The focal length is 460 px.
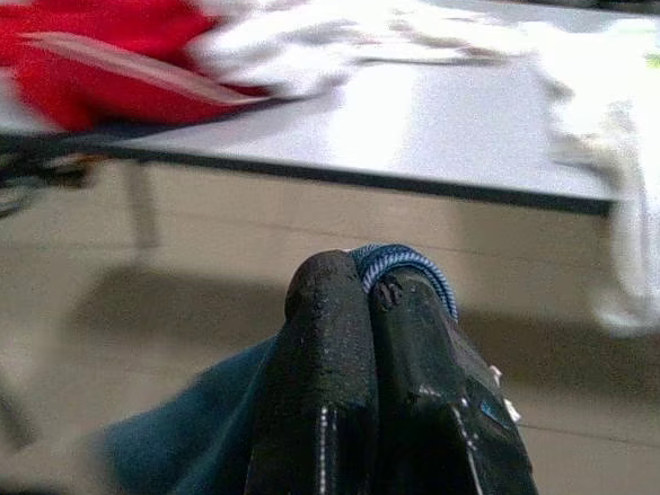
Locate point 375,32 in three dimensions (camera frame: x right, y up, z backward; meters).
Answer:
(0.056, 0.267, -0.568)

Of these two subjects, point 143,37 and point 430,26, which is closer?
point 143,37

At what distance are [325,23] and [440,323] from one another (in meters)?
0.442

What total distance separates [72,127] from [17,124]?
5.3 cm

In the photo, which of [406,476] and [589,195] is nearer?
[406,476]

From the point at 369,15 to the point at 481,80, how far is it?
0.591ft

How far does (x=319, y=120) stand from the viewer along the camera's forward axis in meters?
0.410

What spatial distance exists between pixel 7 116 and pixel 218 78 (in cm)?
17.4

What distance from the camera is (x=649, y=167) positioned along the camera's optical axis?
33.2cm

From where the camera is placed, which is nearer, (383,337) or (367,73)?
(383,337)

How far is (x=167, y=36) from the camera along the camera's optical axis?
347mm

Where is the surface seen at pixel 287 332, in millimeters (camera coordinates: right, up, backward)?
(-6, -12, -68)

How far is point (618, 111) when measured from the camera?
1.291 ft

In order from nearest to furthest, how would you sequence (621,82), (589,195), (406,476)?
(406,476) < (589,195) < (621,82)

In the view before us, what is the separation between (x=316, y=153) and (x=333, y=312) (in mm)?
306

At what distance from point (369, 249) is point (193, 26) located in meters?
0.348

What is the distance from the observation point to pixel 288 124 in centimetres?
39.7

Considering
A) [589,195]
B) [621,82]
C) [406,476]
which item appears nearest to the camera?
[406,476]

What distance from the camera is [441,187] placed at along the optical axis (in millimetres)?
344

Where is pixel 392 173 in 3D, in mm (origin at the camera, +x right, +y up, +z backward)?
(47, 56, -348)

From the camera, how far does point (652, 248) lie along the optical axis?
12.13 inches

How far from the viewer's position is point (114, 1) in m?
0.350

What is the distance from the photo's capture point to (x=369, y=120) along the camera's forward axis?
0.418 meters
